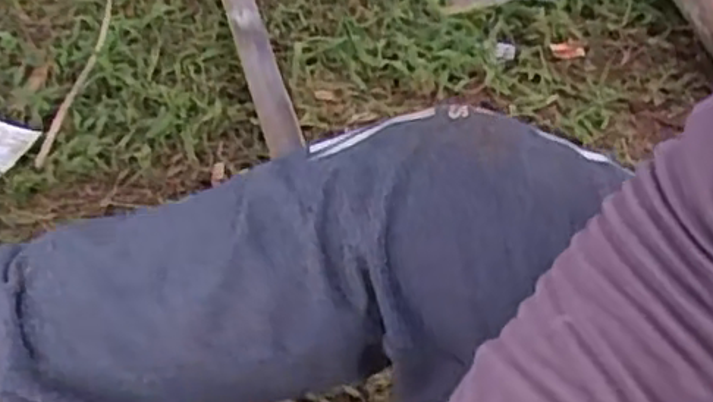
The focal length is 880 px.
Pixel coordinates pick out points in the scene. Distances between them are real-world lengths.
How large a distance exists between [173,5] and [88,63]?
5.98 inches

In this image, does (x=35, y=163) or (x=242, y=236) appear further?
(x=35, y=163)

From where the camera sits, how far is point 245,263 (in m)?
0.513

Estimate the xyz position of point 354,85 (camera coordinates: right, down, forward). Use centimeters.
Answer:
(-0.2, -12.2, 93.5)

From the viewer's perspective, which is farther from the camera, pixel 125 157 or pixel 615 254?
pixel 125 157

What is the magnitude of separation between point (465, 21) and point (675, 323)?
701 millimetres

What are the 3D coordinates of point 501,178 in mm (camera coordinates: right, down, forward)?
(80, -13, 489)

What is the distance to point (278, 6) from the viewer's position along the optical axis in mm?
1040

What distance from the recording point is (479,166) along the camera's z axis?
491mm

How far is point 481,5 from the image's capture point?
102.2cm

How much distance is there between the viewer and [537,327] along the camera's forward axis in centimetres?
36.6

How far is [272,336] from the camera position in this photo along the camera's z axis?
1.704 ft

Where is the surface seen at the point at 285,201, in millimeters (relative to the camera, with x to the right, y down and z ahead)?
(-42, 0, 518)

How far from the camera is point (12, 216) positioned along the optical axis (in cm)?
83.5

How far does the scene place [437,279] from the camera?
49.5cm

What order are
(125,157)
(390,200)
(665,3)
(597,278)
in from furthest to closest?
(665,3) > (125,157) > (390,200) > (597,278)

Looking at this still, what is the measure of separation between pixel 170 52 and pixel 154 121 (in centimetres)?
10.8

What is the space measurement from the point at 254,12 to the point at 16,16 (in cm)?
26.6

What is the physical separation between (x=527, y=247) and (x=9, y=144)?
0.598 meters

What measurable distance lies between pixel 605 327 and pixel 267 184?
9.53 inches

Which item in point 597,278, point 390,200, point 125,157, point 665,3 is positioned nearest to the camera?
point 597,278

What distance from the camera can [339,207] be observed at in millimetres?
503

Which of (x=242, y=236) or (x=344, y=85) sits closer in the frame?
(x=242, y=236)
